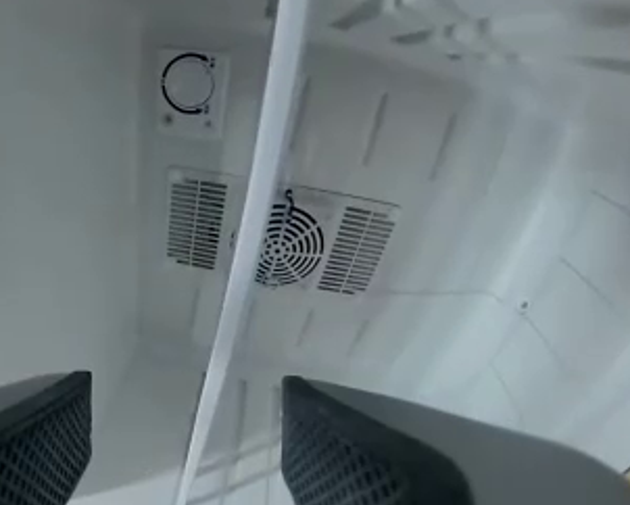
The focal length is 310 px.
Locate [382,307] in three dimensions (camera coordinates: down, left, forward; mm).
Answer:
(54, -68, 330)

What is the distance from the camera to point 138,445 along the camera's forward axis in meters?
0.241

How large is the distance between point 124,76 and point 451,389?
1.504ft

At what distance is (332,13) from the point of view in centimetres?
19.0

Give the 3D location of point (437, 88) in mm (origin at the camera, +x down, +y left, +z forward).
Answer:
(-115, -96, 227)

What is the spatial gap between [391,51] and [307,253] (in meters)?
0.172

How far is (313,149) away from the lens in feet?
0.784

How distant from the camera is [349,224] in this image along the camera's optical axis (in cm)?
27.7

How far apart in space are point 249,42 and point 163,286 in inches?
9.26

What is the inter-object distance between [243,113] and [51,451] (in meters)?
0.230

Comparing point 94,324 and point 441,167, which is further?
point 441,167

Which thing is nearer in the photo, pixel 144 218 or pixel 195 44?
pixel 195 44

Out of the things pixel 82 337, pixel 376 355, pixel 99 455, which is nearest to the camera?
pixel 82 337

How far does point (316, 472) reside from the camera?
0.081m

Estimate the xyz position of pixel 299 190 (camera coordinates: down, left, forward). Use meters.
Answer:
(-0.049, 0.011, 0.255)

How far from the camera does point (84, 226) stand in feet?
0.544

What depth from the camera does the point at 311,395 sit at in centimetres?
8.7

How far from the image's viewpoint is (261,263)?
285mm

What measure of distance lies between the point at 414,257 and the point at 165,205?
0.741 feet

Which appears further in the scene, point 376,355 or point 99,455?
point 376,355

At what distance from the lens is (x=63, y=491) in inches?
2.38

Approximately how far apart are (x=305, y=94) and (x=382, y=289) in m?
0.189

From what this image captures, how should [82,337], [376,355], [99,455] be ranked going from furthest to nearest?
[376,355] > [99,455] > [82,337]
